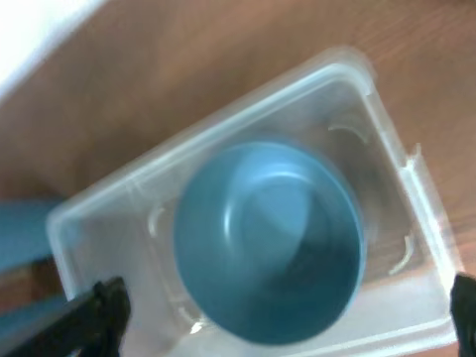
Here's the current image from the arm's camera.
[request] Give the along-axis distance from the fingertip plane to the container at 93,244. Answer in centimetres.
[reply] About 20 centimetres along the axis.
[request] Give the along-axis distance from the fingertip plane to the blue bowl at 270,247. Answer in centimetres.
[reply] About 19 centimetres along the axis.
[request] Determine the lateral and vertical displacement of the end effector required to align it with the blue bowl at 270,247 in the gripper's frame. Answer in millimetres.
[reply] Move the gripper 13 millimetres to the left and 126 millimetres down.
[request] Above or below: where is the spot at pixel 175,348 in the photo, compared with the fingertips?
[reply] In the photo, the spot at pixel 175,348 is below the fingertips.
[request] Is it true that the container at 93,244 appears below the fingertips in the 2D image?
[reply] No.
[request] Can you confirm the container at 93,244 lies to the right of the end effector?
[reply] No
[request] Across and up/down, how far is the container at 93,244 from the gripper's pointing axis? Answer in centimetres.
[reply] In the end effector's frame, pointing the fingers straight at the container at 93,244 calls for a shift of 20 centimetres to the left and 13 centimetres down.
